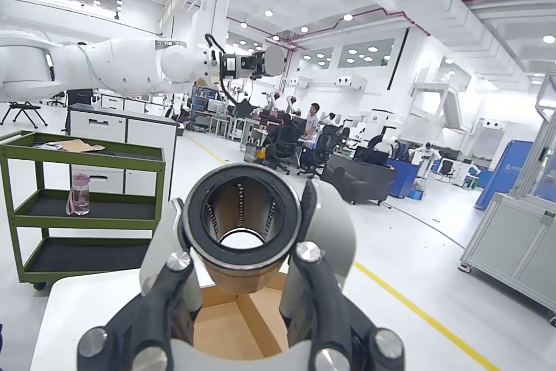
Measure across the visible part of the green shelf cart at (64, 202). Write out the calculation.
True size ≈ 68.0 cm
Edge pixels: (7, 215), (164, 180)
Size in pixels = √((164 − 7)² + (215 − 180)²) = 161 px
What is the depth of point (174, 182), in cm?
284.0
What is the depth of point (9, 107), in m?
4.153
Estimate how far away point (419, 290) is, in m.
1.693
